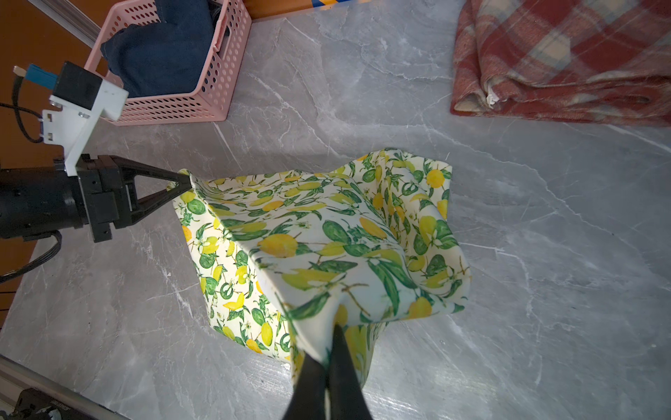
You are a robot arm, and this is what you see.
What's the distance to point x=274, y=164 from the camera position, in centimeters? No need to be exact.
40cm.
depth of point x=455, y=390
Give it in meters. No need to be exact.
0.26m.
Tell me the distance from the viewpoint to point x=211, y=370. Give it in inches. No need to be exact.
13in.
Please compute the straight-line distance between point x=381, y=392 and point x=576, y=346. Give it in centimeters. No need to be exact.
21cm.
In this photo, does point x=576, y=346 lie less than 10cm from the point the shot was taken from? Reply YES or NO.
NO.
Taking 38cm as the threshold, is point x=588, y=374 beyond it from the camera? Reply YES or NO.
NO.
